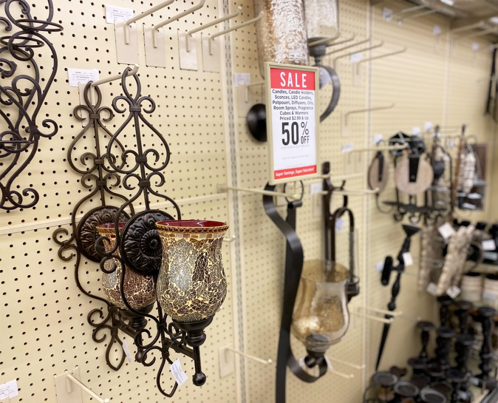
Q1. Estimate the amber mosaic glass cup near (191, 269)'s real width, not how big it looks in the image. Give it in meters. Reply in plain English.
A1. The amber mosaic glass cup near (191, 269): about 0.100 meters.

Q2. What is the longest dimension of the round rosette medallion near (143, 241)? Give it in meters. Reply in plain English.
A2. I'd guess 0.108 meters.

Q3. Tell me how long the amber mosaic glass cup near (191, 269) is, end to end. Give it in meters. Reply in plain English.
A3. It measures roughly 0.162 meters.

